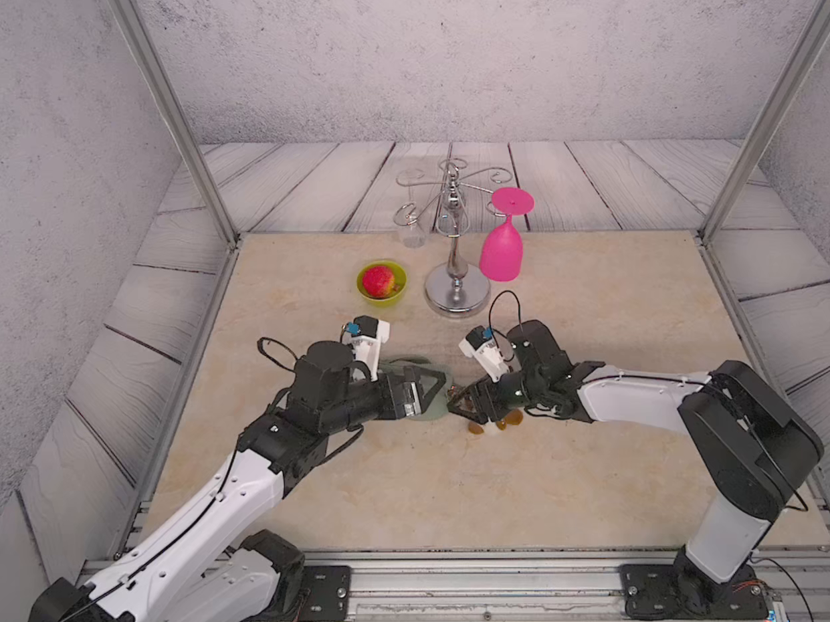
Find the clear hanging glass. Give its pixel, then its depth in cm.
(412, 230), 106.3 cm
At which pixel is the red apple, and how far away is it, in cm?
(377, 280), 106.8 cm
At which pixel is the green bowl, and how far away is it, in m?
(400, 277), 1.099 m
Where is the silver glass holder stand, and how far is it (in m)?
(457, 289), 1.113 m
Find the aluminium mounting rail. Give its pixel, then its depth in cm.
(510, 600), 74.8 cm
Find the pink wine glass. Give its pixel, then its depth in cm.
(501, 253), 95.1 cm
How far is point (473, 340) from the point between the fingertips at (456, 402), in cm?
12.9
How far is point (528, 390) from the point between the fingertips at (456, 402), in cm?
15.4
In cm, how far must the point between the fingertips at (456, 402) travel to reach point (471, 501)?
16.0
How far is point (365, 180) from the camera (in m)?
1.148
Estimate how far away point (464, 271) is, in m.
1.066
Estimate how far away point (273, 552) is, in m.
0.657
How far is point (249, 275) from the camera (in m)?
1.169
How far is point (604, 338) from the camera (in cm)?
104.2
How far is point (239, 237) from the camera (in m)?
1.270
